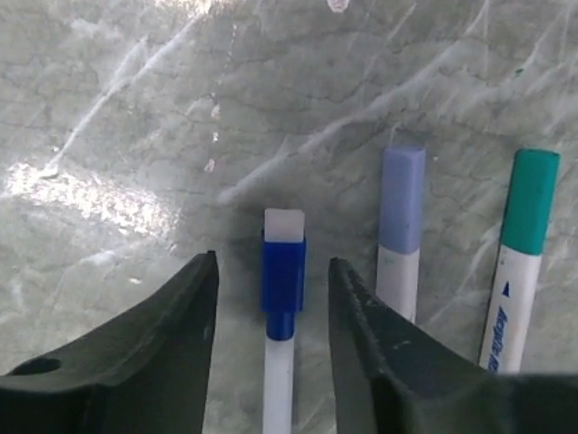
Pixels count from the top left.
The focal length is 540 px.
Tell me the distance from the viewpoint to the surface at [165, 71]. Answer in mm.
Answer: Approx. 151 mm.
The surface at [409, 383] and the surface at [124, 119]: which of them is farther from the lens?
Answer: The surface at [124, 119].
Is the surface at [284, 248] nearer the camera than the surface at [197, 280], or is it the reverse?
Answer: The surface at [197, 280].
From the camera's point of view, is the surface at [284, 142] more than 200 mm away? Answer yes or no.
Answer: No.
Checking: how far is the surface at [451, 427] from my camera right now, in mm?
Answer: Approx. 43 mm.
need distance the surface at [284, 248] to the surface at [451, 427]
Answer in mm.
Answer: Approx. 115 mm.
